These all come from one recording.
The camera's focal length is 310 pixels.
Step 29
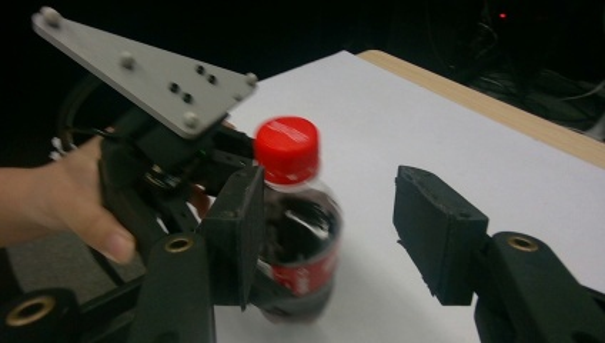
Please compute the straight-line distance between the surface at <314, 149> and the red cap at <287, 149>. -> 0.015m or so.
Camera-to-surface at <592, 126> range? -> Maybe 1.369m.
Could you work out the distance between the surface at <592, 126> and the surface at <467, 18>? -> Approximately 0.737m.
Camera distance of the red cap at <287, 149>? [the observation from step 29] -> Maybe 0.138m.
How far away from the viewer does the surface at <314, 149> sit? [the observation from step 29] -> It's 0.146m away.
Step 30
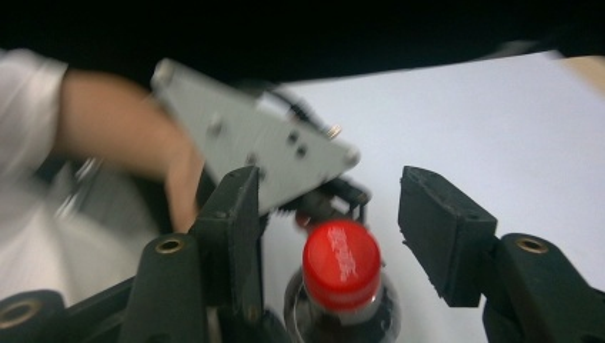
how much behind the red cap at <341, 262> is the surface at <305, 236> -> by 0.222m
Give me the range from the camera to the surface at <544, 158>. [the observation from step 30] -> The camera is 0.377m from the surface at <544, 158>.
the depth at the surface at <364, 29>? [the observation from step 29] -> About 1.469m.
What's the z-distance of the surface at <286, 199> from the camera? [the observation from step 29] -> Maybe 0.155m.
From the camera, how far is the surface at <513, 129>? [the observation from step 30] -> It's roughly 0.411m from the lens.
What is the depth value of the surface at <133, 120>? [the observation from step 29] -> I'd estimate 0.154m.
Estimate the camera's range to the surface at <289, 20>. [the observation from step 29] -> Roughly 1.196m from the viewpoint.
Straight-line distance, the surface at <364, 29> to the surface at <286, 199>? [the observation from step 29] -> approx 1.513m
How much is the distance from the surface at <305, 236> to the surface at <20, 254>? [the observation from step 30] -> I'd say 0.250m.
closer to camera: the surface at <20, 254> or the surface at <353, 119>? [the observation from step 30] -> That would be the surface at <20, 254>.
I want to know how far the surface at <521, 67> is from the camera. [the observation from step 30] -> 0.490m or so.
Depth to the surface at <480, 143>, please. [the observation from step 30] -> About 0.401m from the camera.
